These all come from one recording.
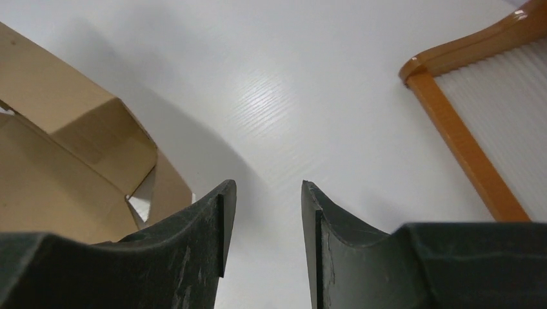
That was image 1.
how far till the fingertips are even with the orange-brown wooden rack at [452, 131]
Along the gripper's pointing direction, the orange-brown wooden rack at [452, 131] lies ahead of the fingertips by 92 millimeters.
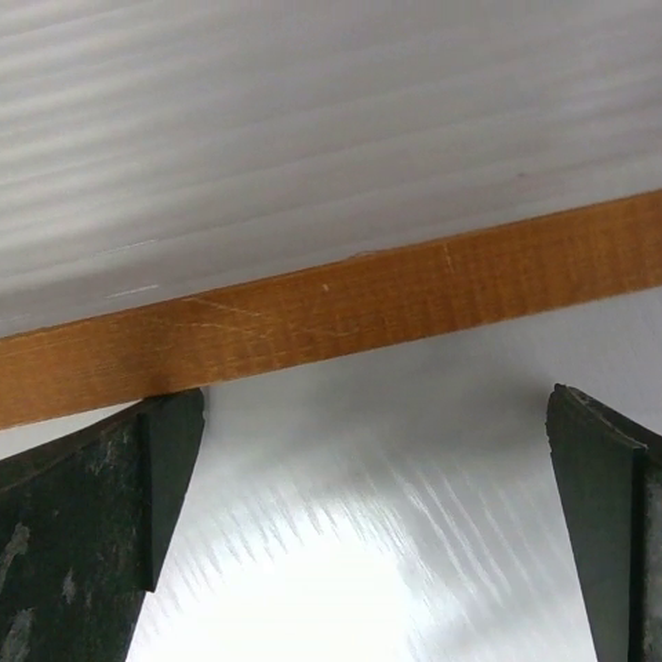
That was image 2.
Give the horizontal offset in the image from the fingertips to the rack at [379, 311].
Seen from the wrist camera, the rack at [379, 311] is offset from the fingertips by 2 millimeters to the right.
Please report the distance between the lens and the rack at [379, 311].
The scene depth at the rack at [379, 311] is 145 millimeters.
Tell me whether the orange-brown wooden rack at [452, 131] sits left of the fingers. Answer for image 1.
no
